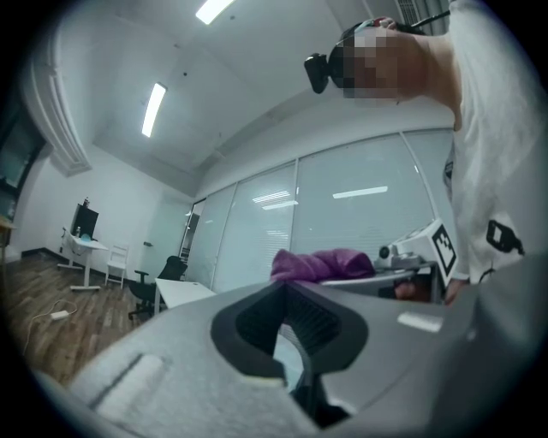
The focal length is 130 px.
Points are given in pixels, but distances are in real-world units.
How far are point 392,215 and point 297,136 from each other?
4.901 feet

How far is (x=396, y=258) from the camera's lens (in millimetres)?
134

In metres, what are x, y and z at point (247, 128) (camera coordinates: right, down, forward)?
(-0.604, -1.708, 2.188)

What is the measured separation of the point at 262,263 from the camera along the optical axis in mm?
1210

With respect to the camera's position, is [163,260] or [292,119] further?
[163,260]

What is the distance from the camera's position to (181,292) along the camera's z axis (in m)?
1.006

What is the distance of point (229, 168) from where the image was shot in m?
2.475

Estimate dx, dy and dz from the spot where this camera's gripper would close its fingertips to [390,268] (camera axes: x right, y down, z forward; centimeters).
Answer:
(14.1, 1.6, 2.5)

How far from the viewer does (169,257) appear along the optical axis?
180.4cm

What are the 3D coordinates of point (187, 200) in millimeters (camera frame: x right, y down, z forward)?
(-2489, -431, 3053)

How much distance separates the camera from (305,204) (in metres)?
1.184

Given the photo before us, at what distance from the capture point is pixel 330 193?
42.07 inches

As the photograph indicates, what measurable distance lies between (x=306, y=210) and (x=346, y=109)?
1.497m

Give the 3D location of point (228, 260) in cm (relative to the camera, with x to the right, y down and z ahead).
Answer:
(-64.1, 55.8, 151.9)

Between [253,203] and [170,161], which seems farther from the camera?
[170,161]

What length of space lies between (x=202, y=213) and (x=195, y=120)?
193.3 cm

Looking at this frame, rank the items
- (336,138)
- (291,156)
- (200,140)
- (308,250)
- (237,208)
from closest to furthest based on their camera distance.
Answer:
(308,250)
(336,138)
(291,156)
(237,208)
(200,140)

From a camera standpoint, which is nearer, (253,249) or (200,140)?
(253,249)

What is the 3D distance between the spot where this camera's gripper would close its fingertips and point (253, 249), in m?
1.300

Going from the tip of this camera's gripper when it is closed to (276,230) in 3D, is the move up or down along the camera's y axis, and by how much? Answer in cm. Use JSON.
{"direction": "down", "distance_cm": 8.5}

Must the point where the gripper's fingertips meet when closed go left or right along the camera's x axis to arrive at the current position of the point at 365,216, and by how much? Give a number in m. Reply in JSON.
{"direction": "right", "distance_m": 0.625}

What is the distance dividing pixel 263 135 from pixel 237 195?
125.2 centimetres

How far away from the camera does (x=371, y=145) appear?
981 mm

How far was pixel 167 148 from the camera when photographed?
8.335ft

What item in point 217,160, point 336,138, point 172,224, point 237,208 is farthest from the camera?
point 217,160

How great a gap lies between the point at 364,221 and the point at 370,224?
4.7 cm

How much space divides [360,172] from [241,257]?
4.827 feet
